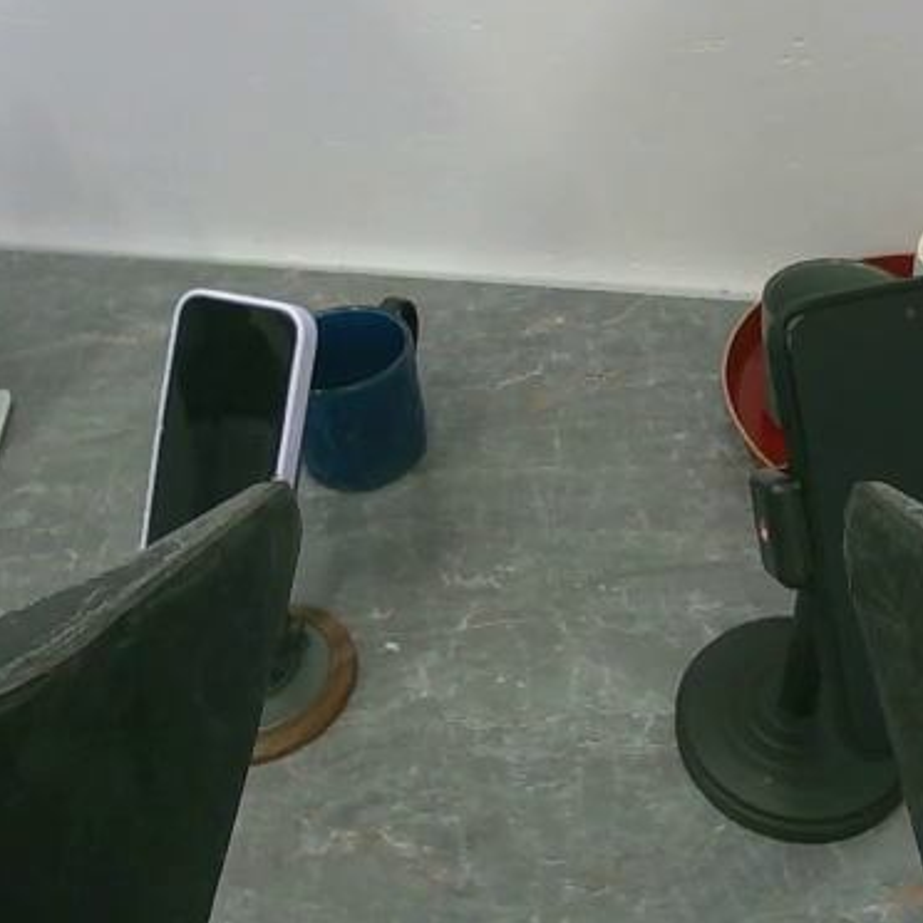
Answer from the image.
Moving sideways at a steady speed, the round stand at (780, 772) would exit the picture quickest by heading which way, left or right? Right
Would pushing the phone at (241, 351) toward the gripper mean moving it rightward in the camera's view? Yes
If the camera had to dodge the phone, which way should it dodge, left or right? Right
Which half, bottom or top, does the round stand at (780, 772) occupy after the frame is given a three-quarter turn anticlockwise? Bottom
